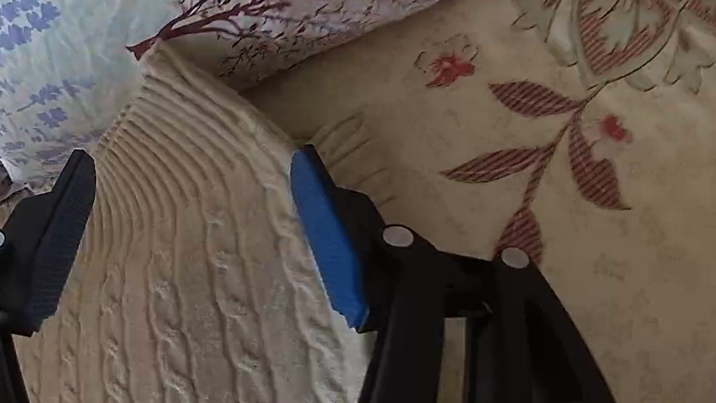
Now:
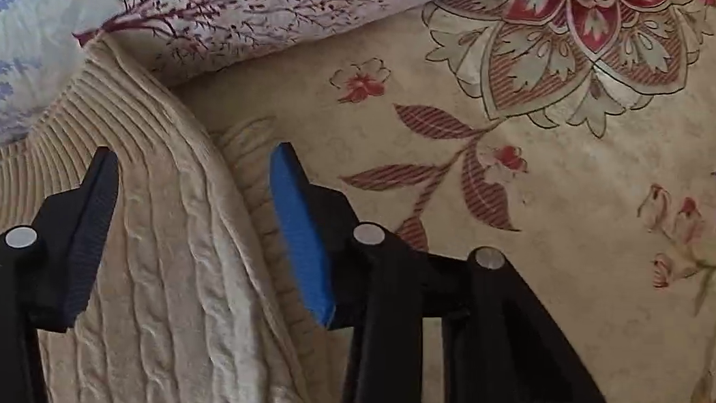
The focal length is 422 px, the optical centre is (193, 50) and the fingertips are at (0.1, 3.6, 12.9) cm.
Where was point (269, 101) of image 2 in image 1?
[351, 96]
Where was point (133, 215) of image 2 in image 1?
[215, 241]
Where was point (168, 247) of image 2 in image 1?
[260, 273]
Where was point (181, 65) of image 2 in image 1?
[251, 66]
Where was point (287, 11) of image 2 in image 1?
out of view
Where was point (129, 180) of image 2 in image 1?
[207, 201]
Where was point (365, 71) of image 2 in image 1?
[451, 50]
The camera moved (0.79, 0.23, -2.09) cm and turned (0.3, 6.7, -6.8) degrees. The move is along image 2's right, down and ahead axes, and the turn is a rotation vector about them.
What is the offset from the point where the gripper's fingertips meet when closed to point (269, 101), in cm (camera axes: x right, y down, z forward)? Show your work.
Same point in image 1: (351, 96)
Lens distortion: too large to triangulate
Estimated depth ≈ 19.6 cm
Right of the camera = (x - centre x) * depth / focal length = (269 - 193) * 19.6 / 422 = 3.5 cm
Down from the camera = (y - centre y) * depth / focal length = (101 - 50) * 19.6 / 422 = 2.4 cm
From the fingertips = (right, down, depth) - fingertips = (3.5, 2.4, 19.6) - (0.1, 3.6, 12.9) = (3.4, -1.2, 6.7) cm
Would the fingertips close on that exact spot? no
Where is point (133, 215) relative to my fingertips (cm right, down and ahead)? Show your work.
Same point in image 1: (215, 241)
Lens distortion: significant, but it mostly cancels in the depth
Without the rotation = (215, 241) rotated by (-0.3, -6.7, 6.8) degrees = (143, 243)
Shift in y = 243 - 215 = 28 px
Pixels from centre = 243 - 50 = 193 px
Depth = (focal length * move down - pixels from centre * move ahead) / shift = (422 * 0.23 - 193 * (-2.09)) / 28 = (97.06 - (-403.37)) / 28 = 500.43 / 28 = 17.9 cm
Right of the camera ≈ -2.7 cm
Down from the camera ≈ 7.5 cm
From the fingertips = (right, down, depth) - fingertips = (-2.7, 7.5, 17.9) - (0.1, 3.6, 12.9) = (-2.8, 3.9, 5.0) cm
Would the fingertips close on that exact spot? no
